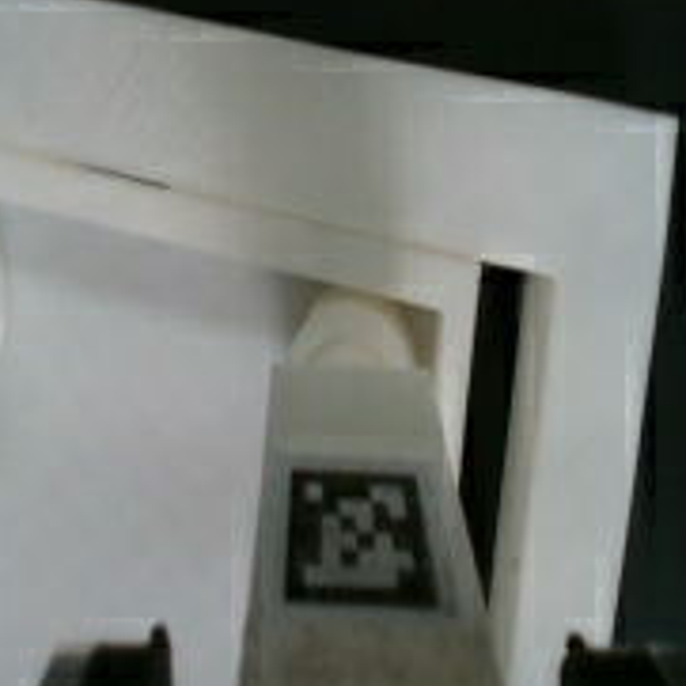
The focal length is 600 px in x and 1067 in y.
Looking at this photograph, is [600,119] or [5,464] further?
[5,464]

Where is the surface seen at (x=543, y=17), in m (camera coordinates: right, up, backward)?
(0.046, 0.042, -0.140)

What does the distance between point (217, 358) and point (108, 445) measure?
35mm

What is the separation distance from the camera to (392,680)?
72 mm

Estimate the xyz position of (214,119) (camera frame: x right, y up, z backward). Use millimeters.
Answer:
(-27, 26, -125)

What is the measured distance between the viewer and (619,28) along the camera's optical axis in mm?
139

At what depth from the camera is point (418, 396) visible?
0.112 meters

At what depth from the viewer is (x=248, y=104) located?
124 mm

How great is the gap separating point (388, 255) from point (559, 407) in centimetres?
3.9

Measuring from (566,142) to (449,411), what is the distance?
3.8 cm

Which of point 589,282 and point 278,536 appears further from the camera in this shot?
point 589,282

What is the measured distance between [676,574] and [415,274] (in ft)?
0.276

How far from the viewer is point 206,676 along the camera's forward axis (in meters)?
0.169

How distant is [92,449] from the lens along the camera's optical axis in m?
0.164

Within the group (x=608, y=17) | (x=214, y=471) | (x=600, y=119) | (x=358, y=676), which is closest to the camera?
(x=358, y=676)

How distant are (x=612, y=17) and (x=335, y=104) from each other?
6.6cm

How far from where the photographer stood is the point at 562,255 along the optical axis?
121 millimetres

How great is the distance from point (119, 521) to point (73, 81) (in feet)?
0.233

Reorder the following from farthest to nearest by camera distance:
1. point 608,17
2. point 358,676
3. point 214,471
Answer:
point 214,471, point 608,17, point 358,676

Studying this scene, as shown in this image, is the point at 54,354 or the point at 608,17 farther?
the point at 54,354

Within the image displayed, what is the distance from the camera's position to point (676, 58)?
139 mm

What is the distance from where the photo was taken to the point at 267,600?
0.079 metres

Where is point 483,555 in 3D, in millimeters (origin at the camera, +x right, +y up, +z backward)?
(36, -31, -154)
